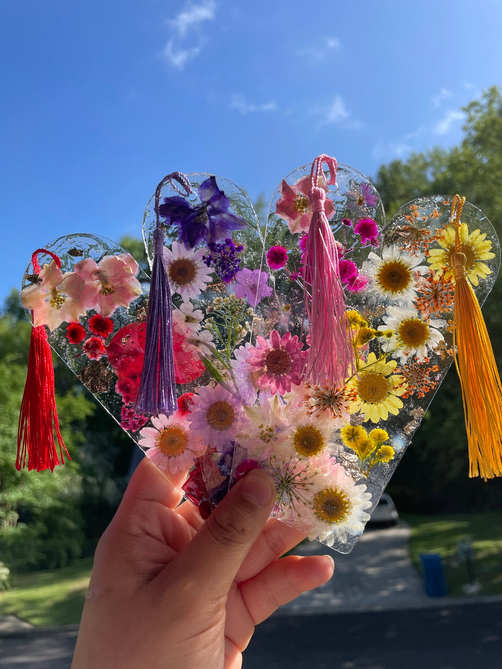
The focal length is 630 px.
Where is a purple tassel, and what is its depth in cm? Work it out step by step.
Position in the image: (158, 326)
Opposite edges: (155, 415), (171, 174)
Apparent span = sqrt((171 - 155)^2 + (415 - 174)^2) = 242 px
Physical span ≈ 9.9 cm
Depth = focal length * physical span / apparent span = 630 * 9.9 / 242 = 25.8 cm
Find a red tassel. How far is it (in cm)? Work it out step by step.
Position in the image: (39, 405)
Opposite edges: (39, 249), (39, 469)
Apparent span = 469 - 249 = 220 px
Physical span ≈ 10.2 cm
Depth = focal length * physical span / apparent span = 630 * 10.2 / 220 = 29.2 cm
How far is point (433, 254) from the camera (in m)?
0.282
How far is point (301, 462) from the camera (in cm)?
27.3
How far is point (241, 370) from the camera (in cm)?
27.7
